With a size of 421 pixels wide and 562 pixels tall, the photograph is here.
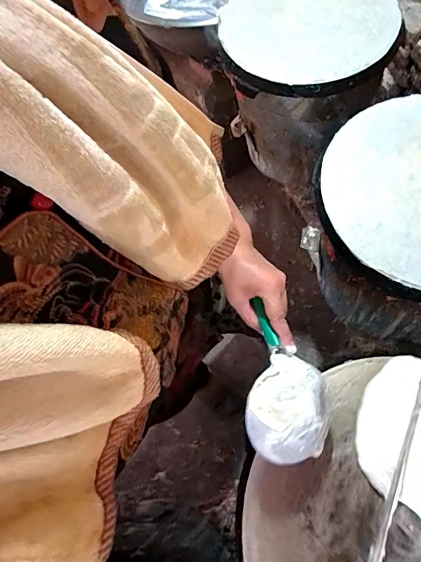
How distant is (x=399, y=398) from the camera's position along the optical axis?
0.48 m

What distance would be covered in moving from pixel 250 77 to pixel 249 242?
44.3 centimetres

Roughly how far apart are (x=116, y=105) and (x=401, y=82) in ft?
3.49

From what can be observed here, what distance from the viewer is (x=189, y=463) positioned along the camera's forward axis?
124.6 centimetres

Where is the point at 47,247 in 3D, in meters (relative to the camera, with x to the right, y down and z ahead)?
(-0.084, -0.020, 0.216)

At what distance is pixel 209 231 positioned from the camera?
30.5cm

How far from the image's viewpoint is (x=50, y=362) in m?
0.19

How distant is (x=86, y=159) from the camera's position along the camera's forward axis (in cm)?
19.2

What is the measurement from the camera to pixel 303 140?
0.86 m

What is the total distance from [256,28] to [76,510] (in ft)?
2.90

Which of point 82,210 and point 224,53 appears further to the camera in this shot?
point 224,53

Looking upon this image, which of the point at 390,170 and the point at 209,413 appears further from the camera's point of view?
the point at 209,413

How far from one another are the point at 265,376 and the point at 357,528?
218 mm

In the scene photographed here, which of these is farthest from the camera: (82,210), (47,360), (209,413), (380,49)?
(209,413)

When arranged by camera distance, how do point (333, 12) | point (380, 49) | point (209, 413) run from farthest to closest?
point (209, 413) → point (333, 12) → point (380, 49)

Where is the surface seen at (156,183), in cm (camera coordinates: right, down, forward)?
(-3.5, -6.8, 26.0)

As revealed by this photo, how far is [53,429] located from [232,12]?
0.94 meters

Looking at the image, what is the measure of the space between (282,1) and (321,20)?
4.98 inches

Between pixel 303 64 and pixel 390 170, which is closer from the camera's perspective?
pixel 390 170

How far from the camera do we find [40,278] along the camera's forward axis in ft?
0.72

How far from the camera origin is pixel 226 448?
1.22 m

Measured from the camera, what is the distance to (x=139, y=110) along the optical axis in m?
0.22

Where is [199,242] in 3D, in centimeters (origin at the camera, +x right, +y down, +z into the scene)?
(-0.7, -3.2, 30.3)
